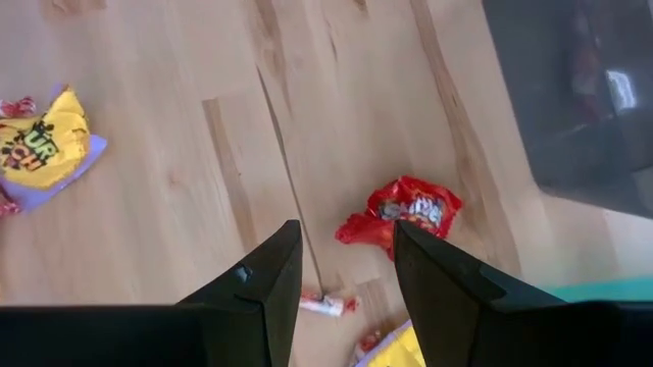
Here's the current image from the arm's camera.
Q: lateral delta fingertips to the small stick @ [324, 305]
Use m. Answer in a sentence.
A: Compared with the fingertips, the small stick @ [324, 305] sits off to the side by 0.010 m left.
Q: alignment move for the yellow packet @ [40, 148] in m? Answer in a sentence.
A: Pointing the fingers straight at the yellow packet @ [40, 148] calls for a shift of 0.182 m left and 0.005 m up.
Q: Looking at this photo, what's the depth of the yellow packet @ [40, 148] in m? Answer in a sentence.
A: In camera coordinates, the yellow packet @ [40, 148] has a depth of 0.198 m.
Q: What forward advance puts the fingertips level with the small stick @ [324, 305] in m? Answer in a sentence.
A: Moving straight along its axis, the tool tip reaches the level of the small stick @ [324, 305] after 0.090 m.
